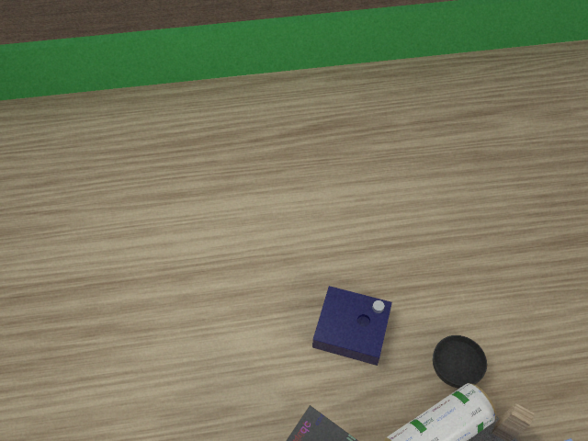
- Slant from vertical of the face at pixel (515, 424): 0°
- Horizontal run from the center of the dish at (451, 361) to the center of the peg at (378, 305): 12 cm
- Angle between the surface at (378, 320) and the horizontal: 0°
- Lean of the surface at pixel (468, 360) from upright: 90°
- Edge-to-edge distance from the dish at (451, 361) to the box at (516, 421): 5 cm
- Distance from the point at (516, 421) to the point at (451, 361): 13 cm
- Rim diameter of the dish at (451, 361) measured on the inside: 7 cm
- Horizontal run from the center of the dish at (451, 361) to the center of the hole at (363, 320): 13 cm
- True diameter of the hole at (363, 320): 2 cm
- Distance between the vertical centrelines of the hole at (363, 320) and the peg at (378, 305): 3 cm
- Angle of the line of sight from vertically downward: 35°
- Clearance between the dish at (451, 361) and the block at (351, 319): 7 cm
